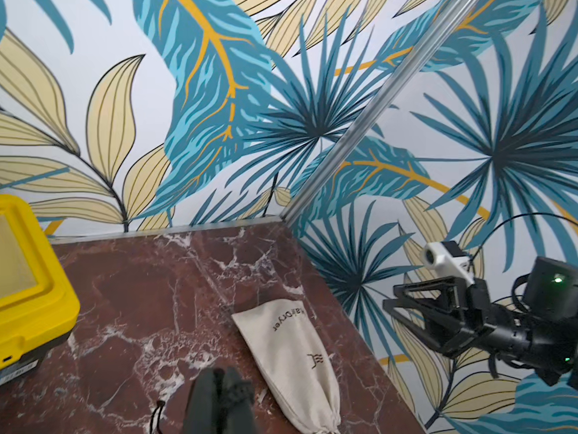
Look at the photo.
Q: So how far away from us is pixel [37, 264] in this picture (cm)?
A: about 31.2cm
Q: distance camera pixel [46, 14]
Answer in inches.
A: about 11.9in
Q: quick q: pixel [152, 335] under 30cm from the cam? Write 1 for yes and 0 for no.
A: 0
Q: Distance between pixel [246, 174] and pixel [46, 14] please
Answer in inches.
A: about 20.5in
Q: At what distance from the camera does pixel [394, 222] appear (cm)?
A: about 90.2cm
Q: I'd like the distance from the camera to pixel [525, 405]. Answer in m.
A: about 0.792m
